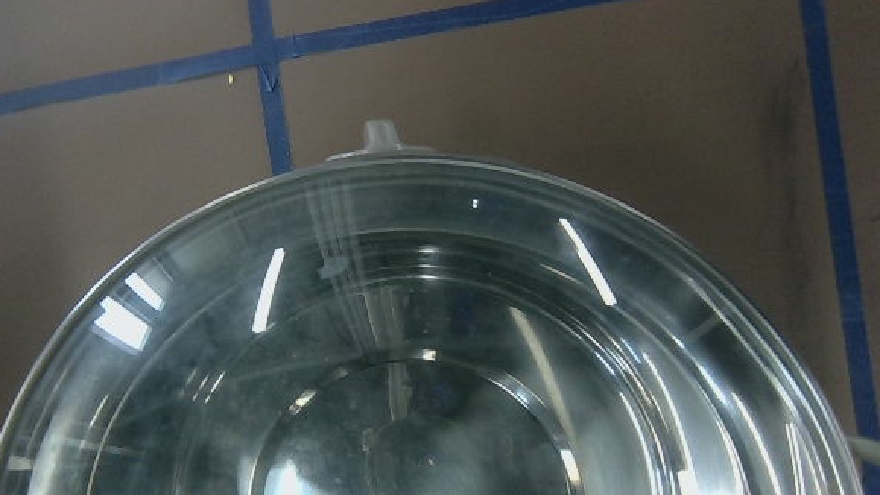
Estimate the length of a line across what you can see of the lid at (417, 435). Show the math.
Physical size ≈ 21.8 cm
Endpoints: (2, 438), (840, 433)
Size in the image = sqrt((840 - 2)^2 + (438 - 433)^2) = 838 px
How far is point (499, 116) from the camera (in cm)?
31.4
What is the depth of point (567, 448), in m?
0.286
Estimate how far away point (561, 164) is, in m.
0.314
